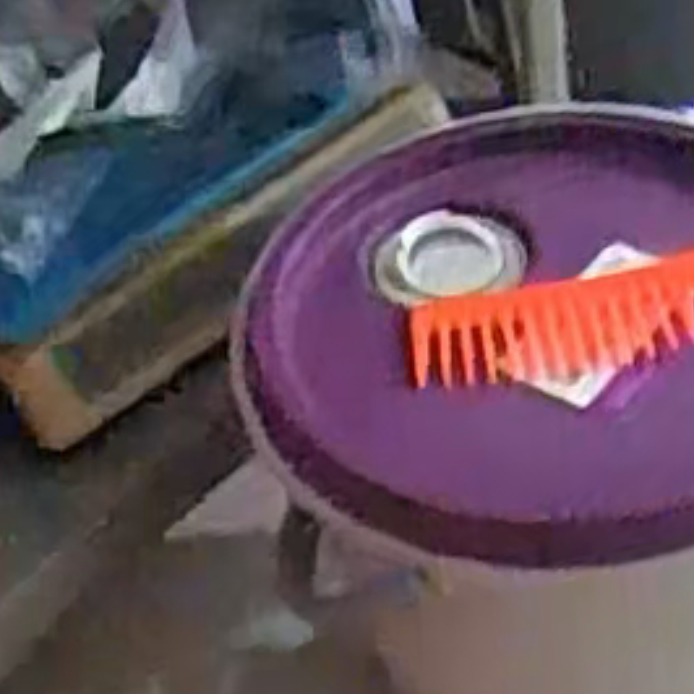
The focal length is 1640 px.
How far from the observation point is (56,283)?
94.5 cm

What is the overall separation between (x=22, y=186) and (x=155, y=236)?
81mm

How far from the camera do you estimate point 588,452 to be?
73.2 centimetres

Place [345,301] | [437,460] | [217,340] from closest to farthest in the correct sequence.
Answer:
[437,460] < [345,301] < [217,340]

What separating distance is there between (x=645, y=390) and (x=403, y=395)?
11.7 cm

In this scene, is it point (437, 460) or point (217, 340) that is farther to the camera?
point (217, 340)

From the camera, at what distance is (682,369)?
759mm

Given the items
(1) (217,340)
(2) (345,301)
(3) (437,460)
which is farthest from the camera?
(1) (217,340)

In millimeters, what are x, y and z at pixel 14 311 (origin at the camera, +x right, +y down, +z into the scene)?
(-186, -19, 952)

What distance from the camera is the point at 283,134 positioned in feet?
3.206

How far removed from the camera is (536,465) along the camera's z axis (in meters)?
0.727

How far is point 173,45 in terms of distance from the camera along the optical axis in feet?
3.215

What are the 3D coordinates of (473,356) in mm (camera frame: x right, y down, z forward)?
(61, 4, 790)

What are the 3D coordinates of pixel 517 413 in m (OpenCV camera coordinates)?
(0.080, 0.031, 0.763)

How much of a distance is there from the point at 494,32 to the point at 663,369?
0.485 metres

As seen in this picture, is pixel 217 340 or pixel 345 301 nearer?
pixel 345 301

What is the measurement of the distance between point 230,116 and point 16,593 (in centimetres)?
30.7

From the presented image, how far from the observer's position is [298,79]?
38.57 inches

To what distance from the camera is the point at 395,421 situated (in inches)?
30.28

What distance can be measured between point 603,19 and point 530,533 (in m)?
0.591

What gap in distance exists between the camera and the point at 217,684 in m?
0.997

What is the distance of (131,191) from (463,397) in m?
0.270
